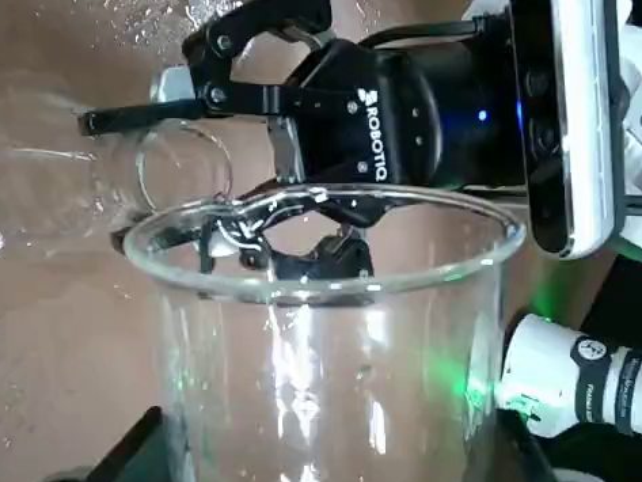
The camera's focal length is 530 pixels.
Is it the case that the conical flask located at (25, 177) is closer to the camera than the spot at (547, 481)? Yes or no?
no
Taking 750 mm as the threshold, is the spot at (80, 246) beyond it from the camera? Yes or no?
no
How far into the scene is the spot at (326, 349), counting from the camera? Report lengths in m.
Maybe 0.122 m.
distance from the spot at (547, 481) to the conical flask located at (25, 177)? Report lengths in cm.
Just about 27.9 cm.
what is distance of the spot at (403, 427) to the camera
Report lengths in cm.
13.5 cm.
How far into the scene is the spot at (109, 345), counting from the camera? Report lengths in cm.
Somewhere near 32.7 cm.
